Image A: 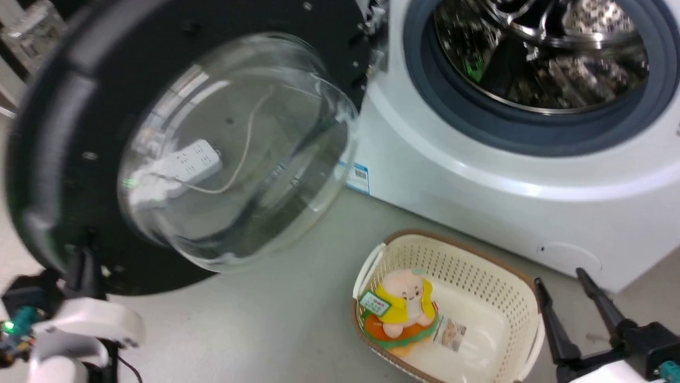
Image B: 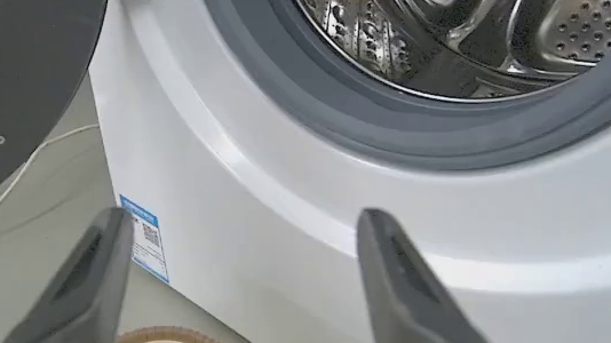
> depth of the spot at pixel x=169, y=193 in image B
55.8 cm
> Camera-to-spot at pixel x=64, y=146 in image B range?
98.0 cm
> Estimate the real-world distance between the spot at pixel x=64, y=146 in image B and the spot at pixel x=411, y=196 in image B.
77.7 cm
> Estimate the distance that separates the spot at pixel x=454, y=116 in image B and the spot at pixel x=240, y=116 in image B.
17.7 cm
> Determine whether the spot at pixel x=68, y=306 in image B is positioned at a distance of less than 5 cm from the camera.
nope
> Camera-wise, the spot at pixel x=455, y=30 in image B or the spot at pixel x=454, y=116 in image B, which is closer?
the spot at pixel x=454, y=116 in image B
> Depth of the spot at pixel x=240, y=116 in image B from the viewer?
47.1 cm
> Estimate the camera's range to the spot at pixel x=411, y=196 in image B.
40.3 cm
